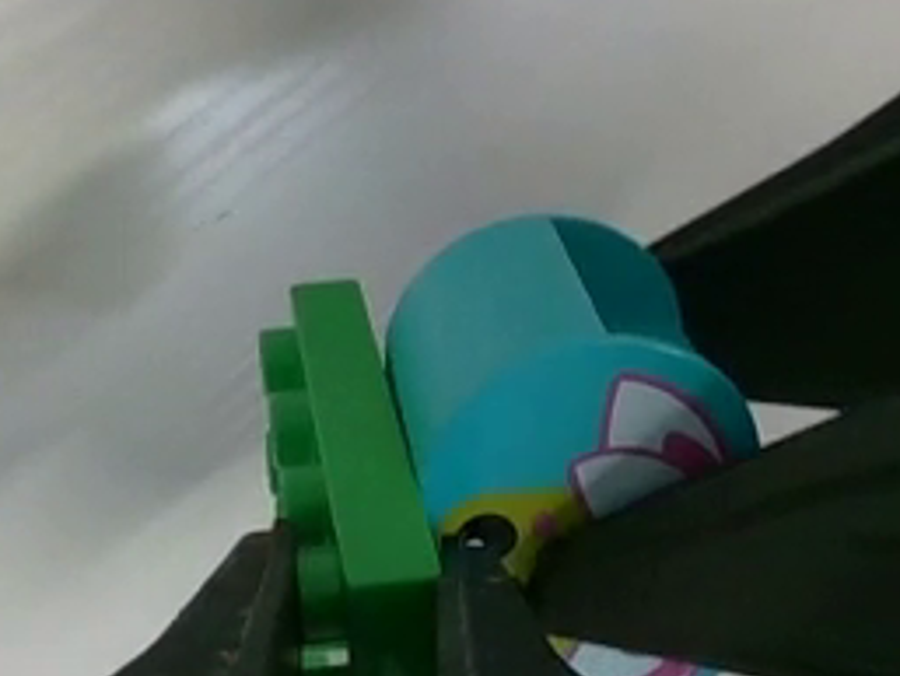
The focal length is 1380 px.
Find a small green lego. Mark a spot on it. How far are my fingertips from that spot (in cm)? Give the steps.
Where the fingertips would meet: at (374, 569), depth ≈ 14.9 cm
Small green lego: at (341, 474), depth ≈ 15.1 cm
Ahead = object depth - fingertip depth = 15.1 - 14.9 = 0.2 cm
Right of the fingertips ≈ -0.4 cm
Down from the fingertips ≈ -1.0 cm
Distance = √(ahead² + right² + down²) = √(0.2² + (-0.4)² + (-1.0)²) = 1.1 cm
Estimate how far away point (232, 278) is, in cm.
23.3
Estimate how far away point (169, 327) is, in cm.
23.0
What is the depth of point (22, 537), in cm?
23.0
